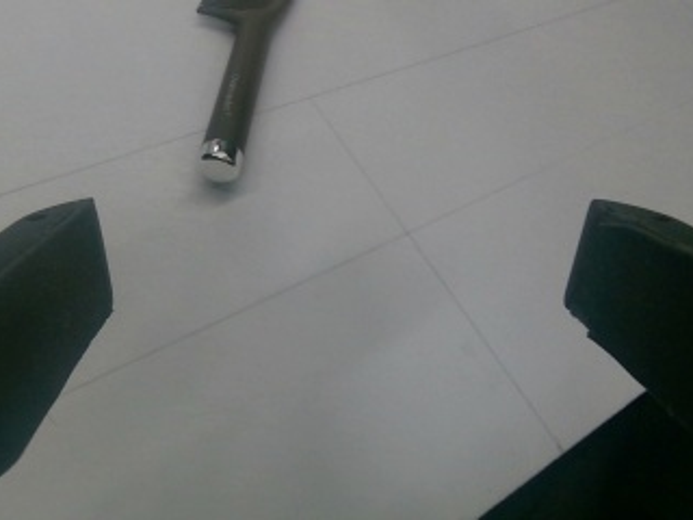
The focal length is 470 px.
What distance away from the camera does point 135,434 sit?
6.13 inches

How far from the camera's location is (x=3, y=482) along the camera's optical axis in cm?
14.0

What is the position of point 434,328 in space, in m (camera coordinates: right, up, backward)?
(0.036, -0.029, -0.200)

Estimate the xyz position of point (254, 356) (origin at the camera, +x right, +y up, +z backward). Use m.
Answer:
(-0.036, -0.037, -0.178)

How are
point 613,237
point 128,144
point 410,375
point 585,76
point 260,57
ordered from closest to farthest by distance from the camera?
point 613,237
point 410,375
point 128,144
point 260,57
point 585,76

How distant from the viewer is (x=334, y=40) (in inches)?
10.68

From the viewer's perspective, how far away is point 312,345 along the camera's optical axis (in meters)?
0.185

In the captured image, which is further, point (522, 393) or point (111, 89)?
point (111, 89)

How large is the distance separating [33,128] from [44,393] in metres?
0.186

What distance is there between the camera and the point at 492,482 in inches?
6.94

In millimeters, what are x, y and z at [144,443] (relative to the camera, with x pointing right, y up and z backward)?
(-70, -63, -155)

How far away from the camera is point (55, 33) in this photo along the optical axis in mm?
232

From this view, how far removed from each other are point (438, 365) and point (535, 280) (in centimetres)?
6.6

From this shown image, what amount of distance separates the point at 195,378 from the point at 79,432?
0.139 ft

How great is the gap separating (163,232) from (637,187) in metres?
0.245

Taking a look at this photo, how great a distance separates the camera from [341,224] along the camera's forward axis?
21.4 cm

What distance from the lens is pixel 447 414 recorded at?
0.604 feet

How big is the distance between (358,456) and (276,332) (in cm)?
5.5

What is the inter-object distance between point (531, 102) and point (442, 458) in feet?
0.674

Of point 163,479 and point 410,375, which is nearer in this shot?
point 163,479

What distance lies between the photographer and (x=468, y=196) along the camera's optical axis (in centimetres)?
23.7

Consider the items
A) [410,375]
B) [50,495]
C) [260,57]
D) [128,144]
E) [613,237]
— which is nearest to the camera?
[613,237]

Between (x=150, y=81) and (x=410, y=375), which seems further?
(x=150, y=81)
